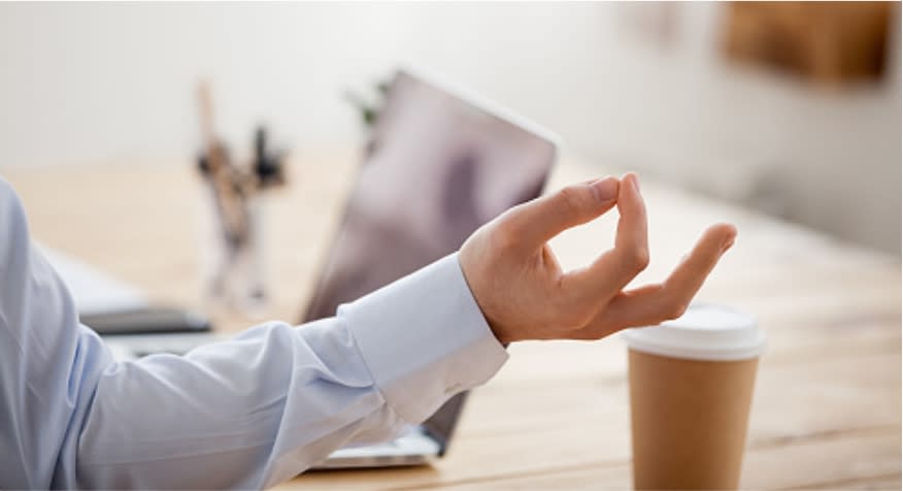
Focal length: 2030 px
would the shirt cuff @ (x=425, y=339) be more than 0.04 meters across
Answer in JSON.
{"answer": true}
how long the white plastic cup lid @ (x=702, y=335) is (meters)? Roughly is fine. Answer in JSON.
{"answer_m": 0.1}
So how far away from us is the white plastic cup lid @ (x=702, y=335) in this picture (meters)? Roughly is fine. Answer in JSON.
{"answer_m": 1.4}
